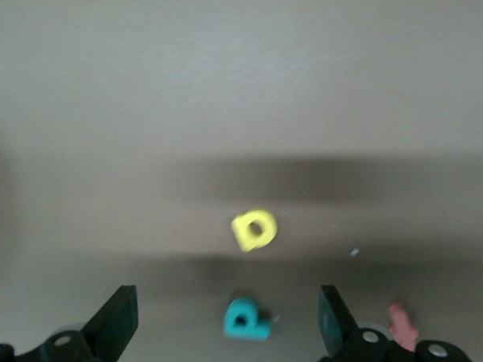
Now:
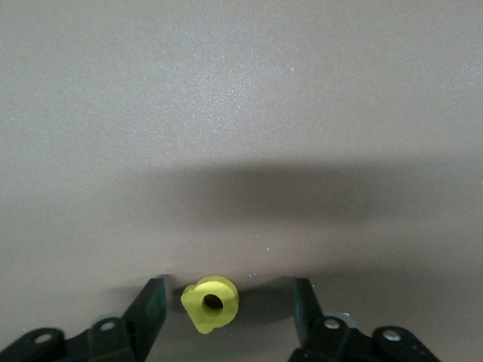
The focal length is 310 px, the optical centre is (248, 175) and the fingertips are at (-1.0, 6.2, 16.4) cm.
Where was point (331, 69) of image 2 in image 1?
[373, 60]
